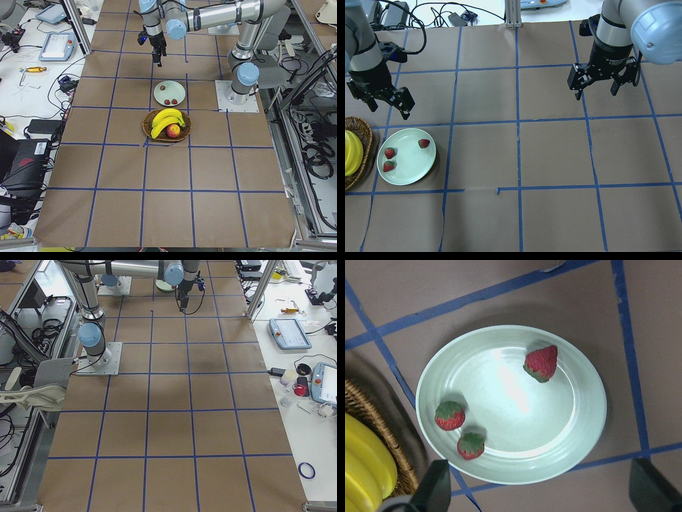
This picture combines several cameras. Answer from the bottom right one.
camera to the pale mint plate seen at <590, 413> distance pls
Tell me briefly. The pale mint plate seen at <590, 413> appears at a camera distance of 0.316m.
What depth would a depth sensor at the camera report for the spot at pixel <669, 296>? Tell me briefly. Relative to the camera, the spot at pixel <669, 296> sits at a depth of 0.271m.
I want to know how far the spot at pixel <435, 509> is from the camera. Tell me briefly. The distance from the camera to the spot at pixel <435, 509> is 0.118m.
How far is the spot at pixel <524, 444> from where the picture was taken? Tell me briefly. The camera is separated from the spot at pixel <524, 444> by 0.352m.
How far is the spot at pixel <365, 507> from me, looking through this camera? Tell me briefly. The depth of the spot at pixel <365, 507> is 0.318m.
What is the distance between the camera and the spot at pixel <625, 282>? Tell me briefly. The spot at pixel <625, 282> appears at a camera distance of 0.267m.
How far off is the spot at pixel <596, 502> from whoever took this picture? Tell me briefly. From the lens, the spot at pixel <596, 502> is about 0.405m away.
